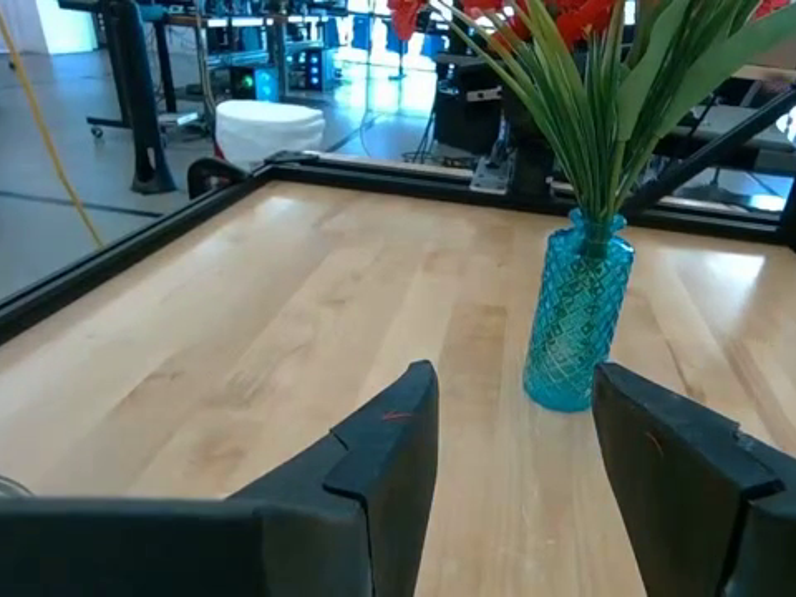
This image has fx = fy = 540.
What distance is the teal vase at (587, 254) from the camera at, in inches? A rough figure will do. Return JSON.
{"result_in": 13}
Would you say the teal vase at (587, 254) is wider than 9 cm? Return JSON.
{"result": false}
